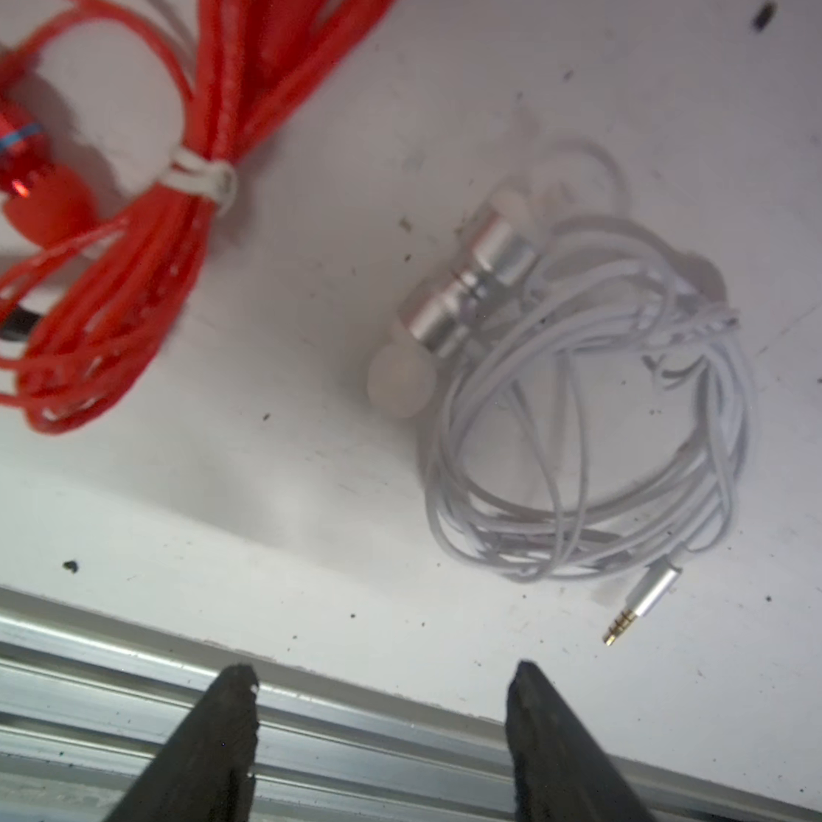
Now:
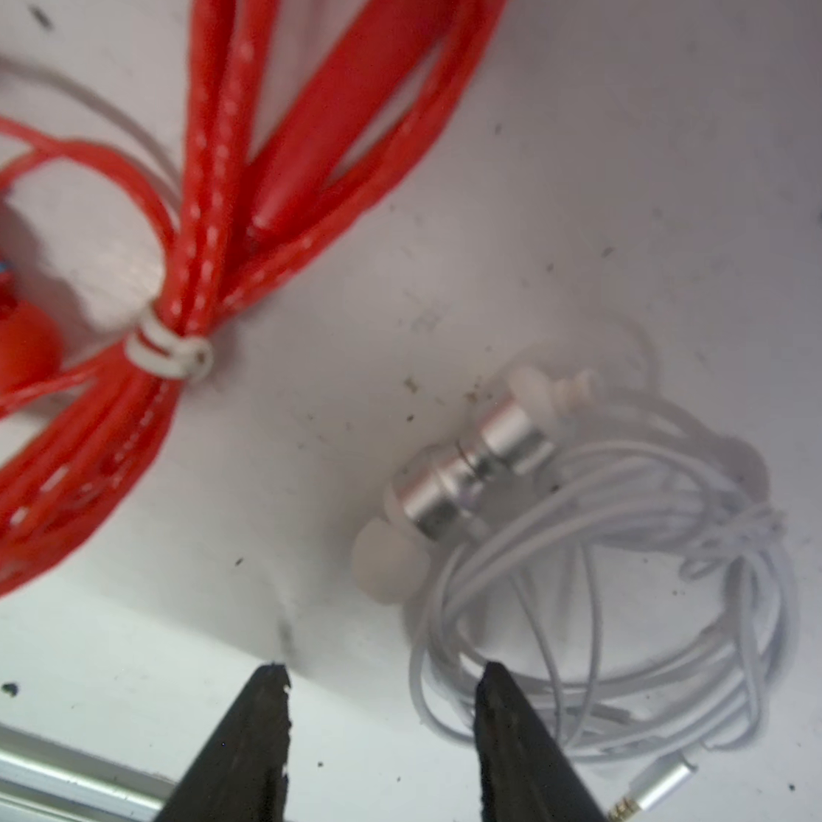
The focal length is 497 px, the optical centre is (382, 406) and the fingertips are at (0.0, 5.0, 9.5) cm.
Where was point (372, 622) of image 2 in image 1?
[389, 465]
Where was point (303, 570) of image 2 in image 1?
[324, 418]
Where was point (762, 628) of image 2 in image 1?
[729, 429]
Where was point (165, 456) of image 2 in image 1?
[200, 290]
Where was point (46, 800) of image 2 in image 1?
[111, 677]
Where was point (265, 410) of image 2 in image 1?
[278, 263]
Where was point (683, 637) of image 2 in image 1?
[661, 457]
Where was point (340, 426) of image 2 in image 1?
[346, 272]
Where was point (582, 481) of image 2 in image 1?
[561, 289]
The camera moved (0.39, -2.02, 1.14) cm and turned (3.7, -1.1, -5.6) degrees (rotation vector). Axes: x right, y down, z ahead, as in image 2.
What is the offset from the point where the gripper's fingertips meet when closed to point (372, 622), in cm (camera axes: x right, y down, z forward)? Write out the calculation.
Same point in image 1: (389, 465)
Lens distortion: small
Corrected for the turn = (389, 465) rotated by (-3.7, 1.1, 5.6) degrees = (391, 499)
Shift in y = 499 - 622 = -123 px
Pixels from centre = 499 - 406 = 93 px
Depth = (focal length * move down - pixels from centre * move ahead) / shift = (497 * (-2.02) - 93 * 1.14) / (-123) = (-1003.94 - 106.02) / (-123) = -1109.96 / (-123) = 9.0 cm
Right of the camera: about -0.2 cm
Down from the camera: about 3.7 cm
Offset = (right, down, depth) - fingertips = (-0.2, 3.7, 9.0) - (0.0, 5.0, 9.5) = (-0.2, -1.3, -0.5) cm
If I closed now, would that point be between the fingertips? maybe
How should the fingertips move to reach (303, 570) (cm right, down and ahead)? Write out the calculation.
Same point in image 1: (324, 418)
Lens distortion: small
Corrected for the turn = (324, 418) rotated by (-3.7, 1.1, 5.6) degrees = (331, 445)
Shift in y = 445 - 570 = -125 px
Pixels from centre = 445 - 406 = 39 px
Depth = (focal length * move down - pixels from centre * move ahead) / shift = (497 * (-2.02) - 39 * 1.14) / (-125) = (-1003.94 - 44.46) / (-125) = -1048.4 / (-125) = 8.4 cm
Right of the camera = (x - centre x) * depth / focal length = (303 - 382) * 8.4 / 497 = -1.3 cm
Down from the camera = (y - centre y) * depth / focal length = (570 - 406) * 8.4 / 497 = 2.8 cm
Offset = (right, down, depth) - fingertips = (-1.3, 2.8, 8.4) - (0.0, 5.0, 9.5) = (-1.3, -2.2, -1.1) cm
If I closed now, would that point be between the fingertips? no
